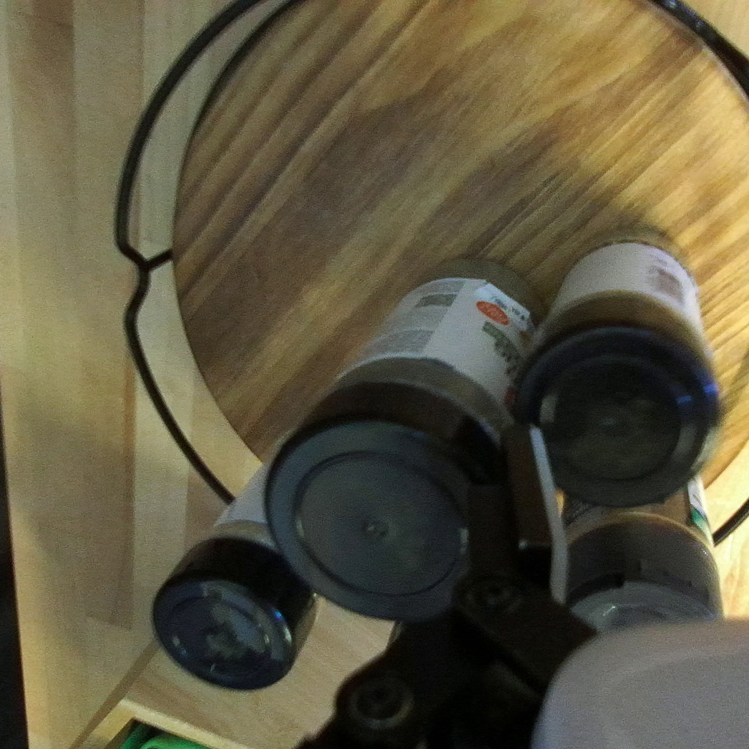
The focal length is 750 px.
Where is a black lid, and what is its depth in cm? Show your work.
Location: (614, 387)
Edge pixels: (580, 332), (672, 493)
Apparent size = √((672 - 580)² + (493 - 332)²) = 185 px
True size ≈ 4.2 cm
Depth = focal length × true size / apparent size = 750 × 4.2 / 185 = 17.0 cm
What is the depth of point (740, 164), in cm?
23.5
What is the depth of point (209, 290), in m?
0.292
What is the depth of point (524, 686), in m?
0.095
